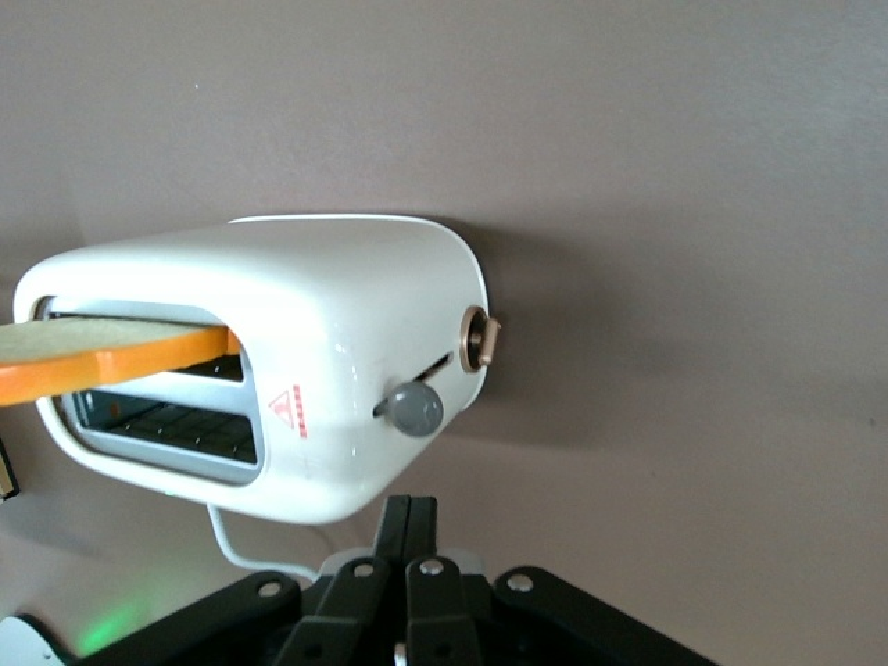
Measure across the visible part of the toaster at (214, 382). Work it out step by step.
Actual size ≈ 25.8 cm
Edges: (41, 415), (495, 331)
Apparent size = √((495 − 41)² + (415 − 331)²) = 462 px
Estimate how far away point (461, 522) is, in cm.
40.9
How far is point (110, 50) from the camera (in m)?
0.41
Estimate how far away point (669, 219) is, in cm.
29.3
